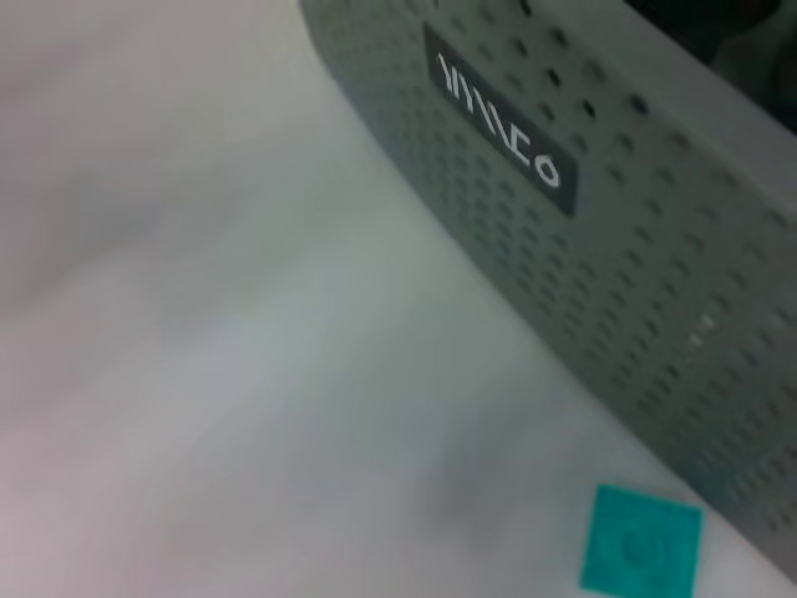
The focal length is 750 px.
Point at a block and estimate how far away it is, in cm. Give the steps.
Position in the image: (640, 547)
Edges: (588, 536), (699, 555)
Size in pixels = √((699 - 588)² + (555 - 536)²) = 113 px
Real size ≈ 3.2 cm
Distance = focal length × real size / size in pixels = 750 × 3.2 / 113 = 21.2 cm
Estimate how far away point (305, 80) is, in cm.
32.2
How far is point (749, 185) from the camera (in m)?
0.111
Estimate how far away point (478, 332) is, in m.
0.268
